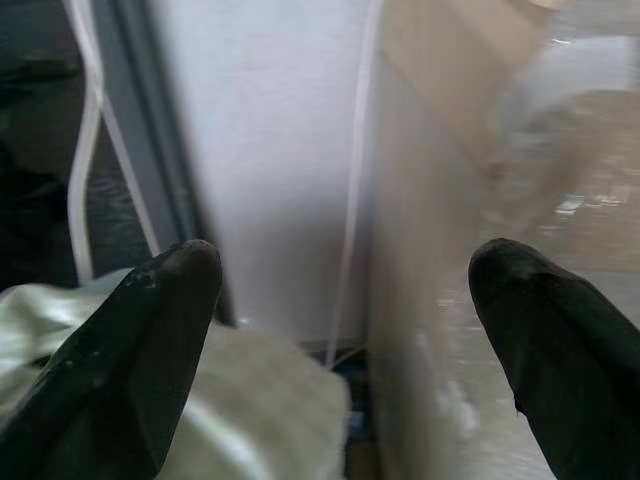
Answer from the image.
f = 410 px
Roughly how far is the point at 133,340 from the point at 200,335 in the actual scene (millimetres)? 28 millimetres
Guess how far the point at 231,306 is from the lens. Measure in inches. 36.1 inches
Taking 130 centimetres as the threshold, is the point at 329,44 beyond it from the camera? No
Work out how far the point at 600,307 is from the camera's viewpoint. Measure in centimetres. 6.8 centimetres
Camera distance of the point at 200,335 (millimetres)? 89 millimetres
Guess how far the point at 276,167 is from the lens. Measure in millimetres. 734 millimetres
